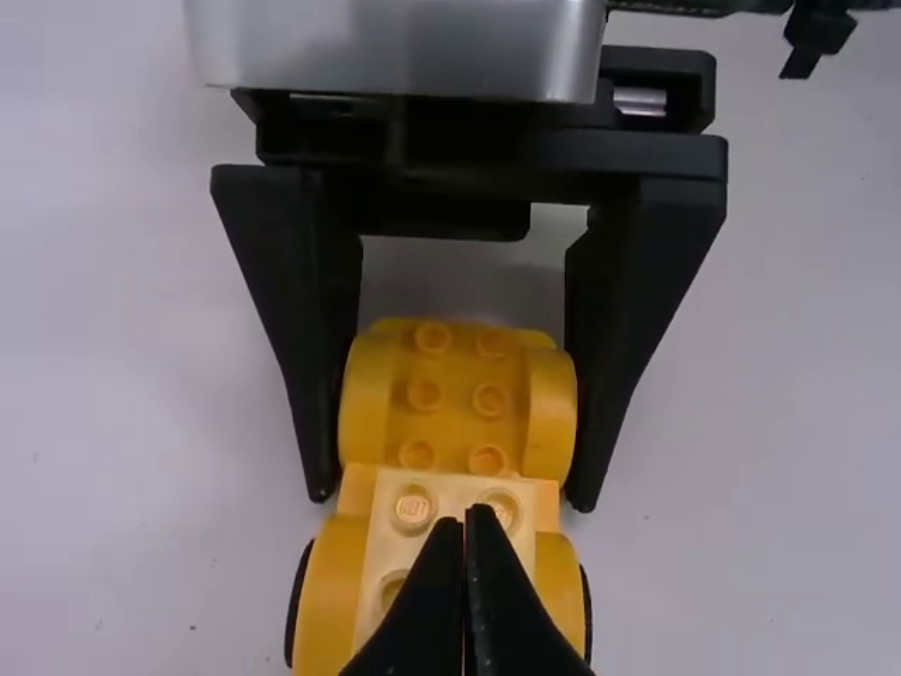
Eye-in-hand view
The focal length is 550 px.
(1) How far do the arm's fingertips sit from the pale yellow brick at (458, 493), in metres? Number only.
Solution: 0.012
